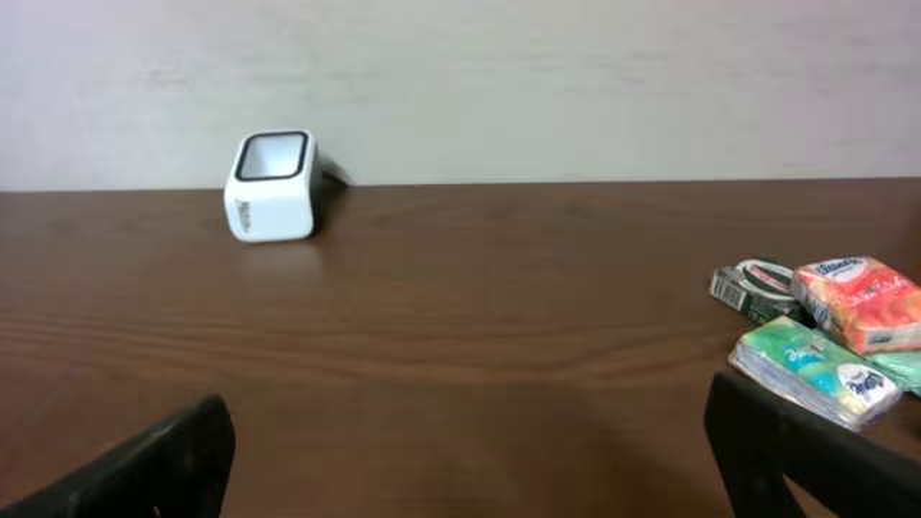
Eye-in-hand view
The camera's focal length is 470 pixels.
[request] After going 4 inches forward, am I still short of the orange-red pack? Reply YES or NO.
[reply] YES.
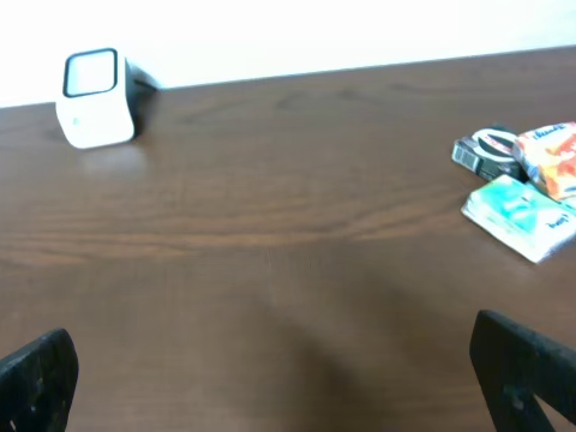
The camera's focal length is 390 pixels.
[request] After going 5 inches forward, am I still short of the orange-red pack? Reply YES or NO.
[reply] YES.
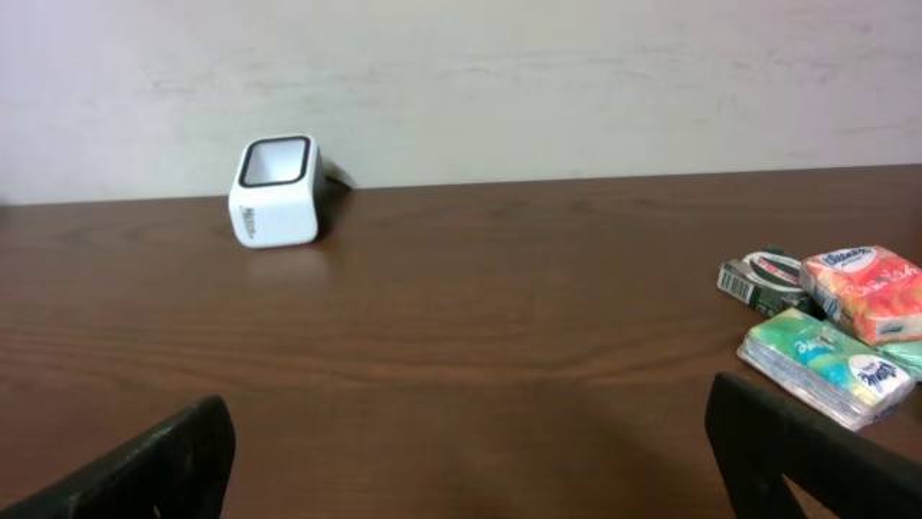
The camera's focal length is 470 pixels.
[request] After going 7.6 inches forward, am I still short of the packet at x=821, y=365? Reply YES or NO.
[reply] NO.
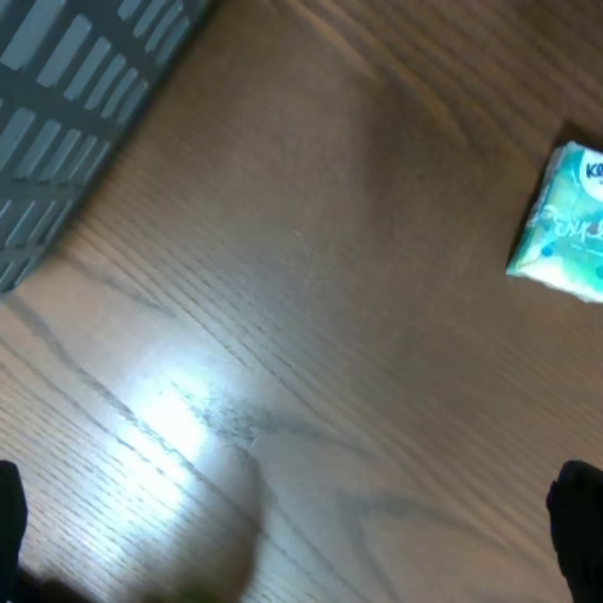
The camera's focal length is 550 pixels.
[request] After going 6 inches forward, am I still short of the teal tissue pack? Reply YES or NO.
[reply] YES.
